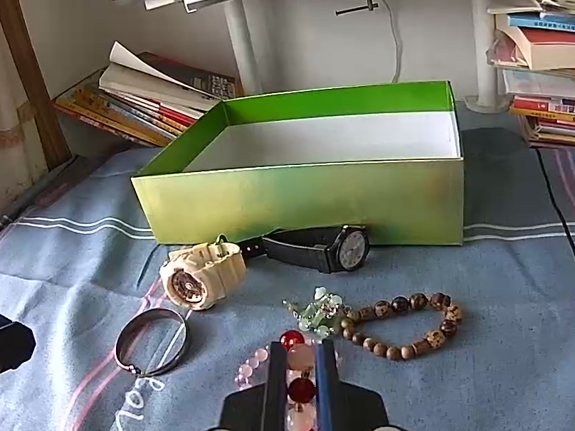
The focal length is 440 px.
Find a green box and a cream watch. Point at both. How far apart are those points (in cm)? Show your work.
Green box: at (221, 177), depth: about 33.4 cm
Cream watch: at (201, 273), depth: about 29.5 cm
Difference in the image plane: about 7.2 cm
Depth difference = 33.4 - 29.5 = 3.9 cm
Distance = sqrt(difference in the image plane^2 + depth difference^2) = sqrt(7.2^2 + 3.9^2) = 8.2 cm
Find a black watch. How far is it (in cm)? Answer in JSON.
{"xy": [336, 247], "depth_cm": 30.5}
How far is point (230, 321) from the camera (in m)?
0.301
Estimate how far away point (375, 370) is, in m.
0.244
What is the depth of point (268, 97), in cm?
49.5
